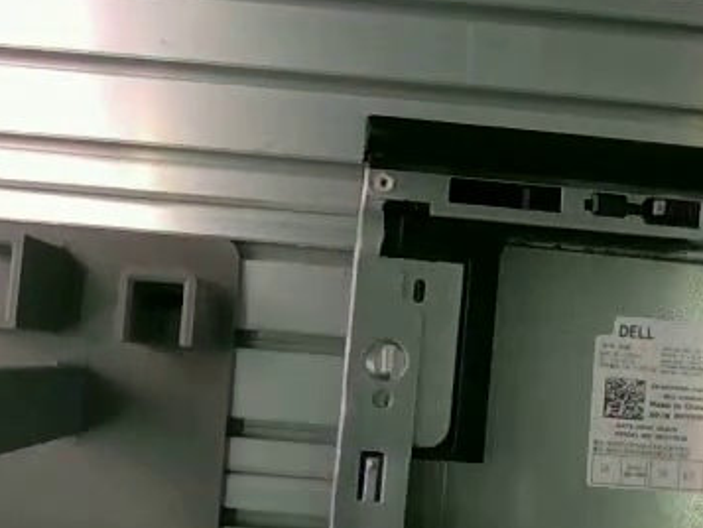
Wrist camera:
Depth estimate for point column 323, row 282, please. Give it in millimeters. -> 352 millimeters
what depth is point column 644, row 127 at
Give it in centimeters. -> 36.0 centimeters
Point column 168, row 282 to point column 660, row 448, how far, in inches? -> 7.7 inches
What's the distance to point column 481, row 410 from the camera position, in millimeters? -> 179 millimeters
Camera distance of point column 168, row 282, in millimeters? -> 310 millimeters
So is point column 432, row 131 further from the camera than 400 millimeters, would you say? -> no
